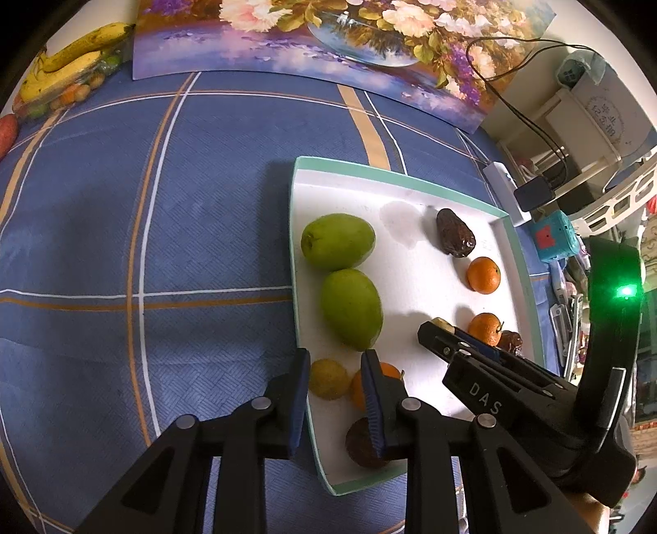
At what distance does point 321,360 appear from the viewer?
0.15m

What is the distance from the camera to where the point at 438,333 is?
0.17m

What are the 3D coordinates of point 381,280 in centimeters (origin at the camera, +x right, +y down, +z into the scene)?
(3.9, -0.7, 19.7)

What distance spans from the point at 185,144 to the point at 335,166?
134 millimetres

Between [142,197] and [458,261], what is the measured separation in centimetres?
29.8

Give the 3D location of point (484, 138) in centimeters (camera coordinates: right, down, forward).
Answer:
(35.0, -34.5, 42.5)

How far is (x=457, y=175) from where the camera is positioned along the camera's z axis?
11.67 inches

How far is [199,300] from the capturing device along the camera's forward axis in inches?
5.74

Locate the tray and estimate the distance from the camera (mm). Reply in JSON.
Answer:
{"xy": [393, 177], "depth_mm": 205}

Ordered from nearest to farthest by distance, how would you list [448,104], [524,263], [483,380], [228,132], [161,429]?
[483,380]
[161,429]
[228,132]
[524,263]
[448,104]

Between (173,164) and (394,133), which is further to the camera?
(394,133)

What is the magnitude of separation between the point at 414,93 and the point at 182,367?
456mm

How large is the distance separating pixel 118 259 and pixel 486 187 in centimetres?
47.1

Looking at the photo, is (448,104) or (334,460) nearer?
(334,460)

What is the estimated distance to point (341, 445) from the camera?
149mm

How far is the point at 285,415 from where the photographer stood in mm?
71

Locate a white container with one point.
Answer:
(608, 119)

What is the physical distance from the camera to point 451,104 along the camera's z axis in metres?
0.32

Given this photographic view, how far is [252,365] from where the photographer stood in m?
0.15
